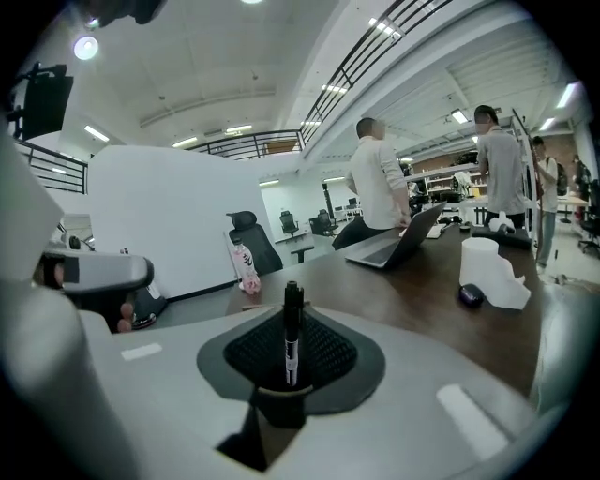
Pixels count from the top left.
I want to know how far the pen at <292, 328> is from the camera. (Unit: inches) 4.2 in
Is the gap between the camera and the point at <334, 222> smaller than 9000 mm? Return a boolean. True
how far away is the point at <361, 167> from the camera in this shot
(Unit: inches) 37.1 in
